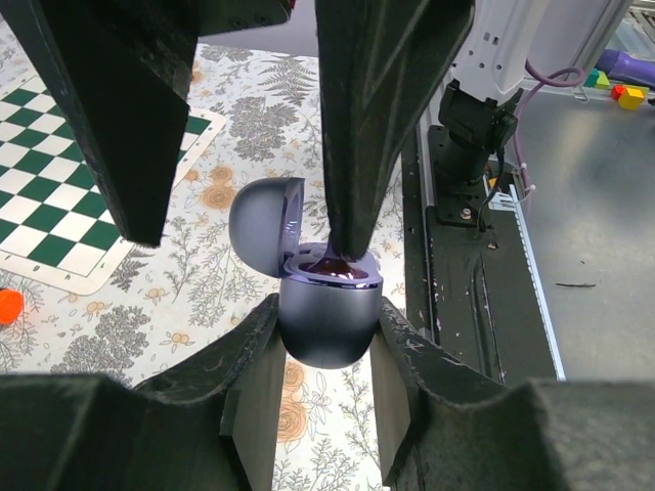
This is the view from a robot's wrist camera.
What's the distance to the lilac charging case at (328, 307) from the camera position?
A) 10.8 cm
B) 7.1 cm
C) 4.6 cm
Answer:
A
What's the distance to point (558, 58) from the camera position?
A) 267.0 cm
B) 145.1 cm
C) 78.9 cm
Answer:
C
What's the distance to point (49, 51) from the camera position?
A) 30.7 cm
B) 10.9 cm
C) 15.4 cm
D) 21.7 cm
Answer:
B
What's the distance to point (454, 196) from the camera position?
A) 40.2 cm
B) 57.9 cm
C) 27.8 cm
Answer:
B
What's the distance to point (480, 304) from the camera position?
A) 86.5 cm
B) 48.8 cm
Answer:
B
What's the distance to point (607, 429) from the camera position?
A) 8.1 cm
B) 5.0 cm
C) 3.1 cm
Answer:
C
